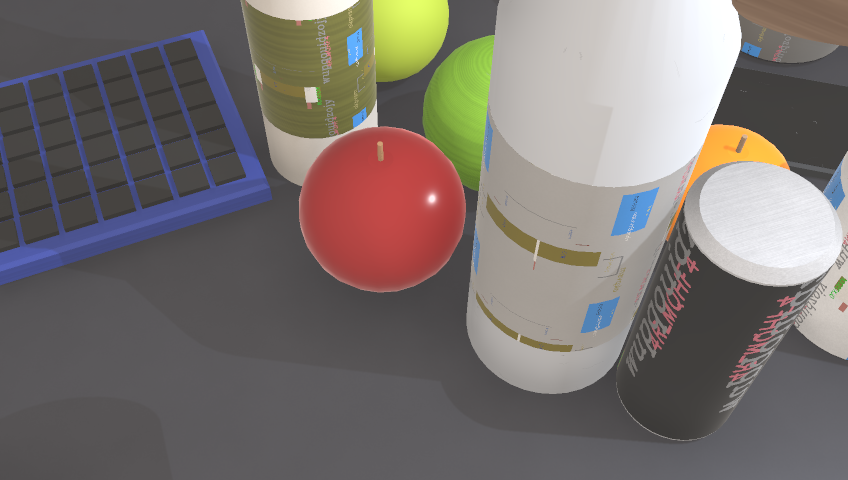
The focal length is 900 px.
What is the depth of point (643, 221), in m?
0.31
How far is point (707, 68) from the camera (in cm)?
26.0
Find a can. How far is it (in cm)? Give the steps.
Position in the image: (725, 295)
Opposite edges: (661, 259), (780, 341)
Size in the image = √((780 − 661)² + (341 − 259)²) = 145 px
True size ≈ 5.2 cm
Distance = focal length × true size ÷ size in the image = 900 × 5.2 ÷ 145 = 32.3 cm
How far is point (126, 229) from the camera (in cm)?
44.5
